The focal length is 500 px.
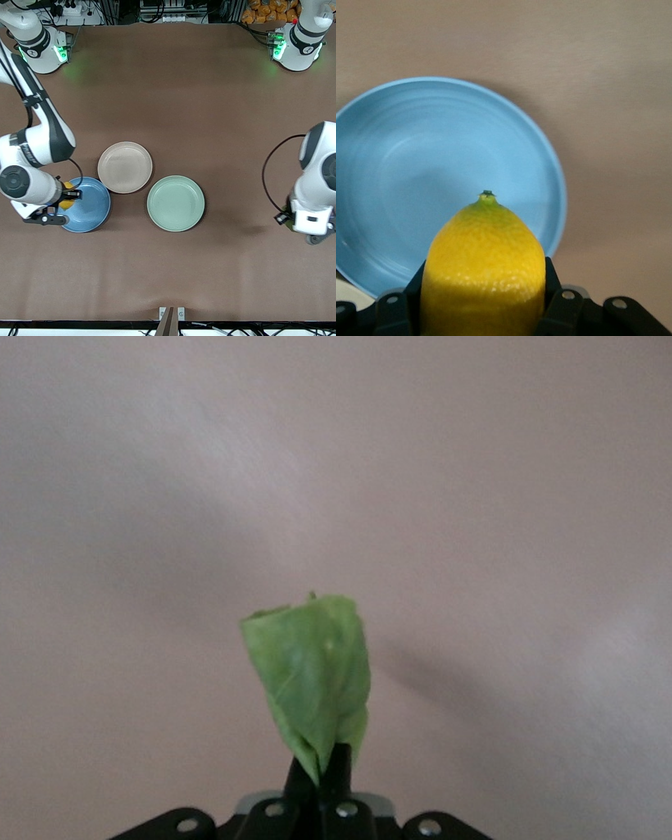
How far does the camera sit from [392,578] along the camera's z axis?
323 mm

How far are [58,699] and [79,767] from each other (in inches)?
1.97

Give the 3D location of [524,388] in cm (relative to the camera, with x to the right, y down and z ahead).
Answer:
(11.9, -12.6, 31.2)

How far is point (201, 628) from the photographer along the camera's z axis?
0.337 metres

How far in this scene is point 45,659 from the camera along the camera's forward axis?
1.141ft

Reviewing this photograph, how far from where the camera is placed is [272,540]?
330 mm

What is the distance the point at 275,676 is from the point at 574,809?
278mm

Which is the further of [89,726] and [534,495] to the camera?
[89,726]

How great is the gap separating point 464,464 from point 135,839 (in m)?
0.278

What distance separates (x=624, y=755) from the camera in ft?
1.036

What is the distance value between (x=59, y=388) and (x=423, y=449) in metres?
0.245

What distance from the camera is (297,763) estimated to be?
0.474 feet

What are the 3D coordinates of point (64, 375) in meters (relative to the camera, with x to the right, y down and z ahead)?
(-0.180, -0.141, 0.337)

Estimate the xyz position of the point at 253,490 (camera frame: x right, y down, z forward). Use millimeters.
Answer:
(-54, -64, 329)

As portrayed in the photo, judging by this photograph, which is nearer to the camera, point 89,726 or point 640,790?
point 640,790

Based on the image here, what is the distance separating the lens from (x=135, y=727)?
0.345 meters

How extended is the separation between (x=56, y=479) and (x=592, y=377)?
0.356 metres

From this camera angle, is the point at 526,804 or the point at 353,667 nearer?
the point at 353,667

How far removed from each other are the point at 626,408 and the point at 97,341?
0.344 m

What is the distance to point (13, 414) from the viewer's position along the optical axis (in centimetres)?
34.1

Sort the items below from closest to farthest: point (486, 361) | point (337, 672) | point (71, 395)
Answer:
1. point (337, 672)
2. point (486, 361)
3. point (71, 395)

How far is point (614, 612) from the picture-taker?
1.024 ft

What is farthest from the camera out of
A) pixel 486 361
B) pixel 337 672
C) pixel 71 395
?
pixel 71 395
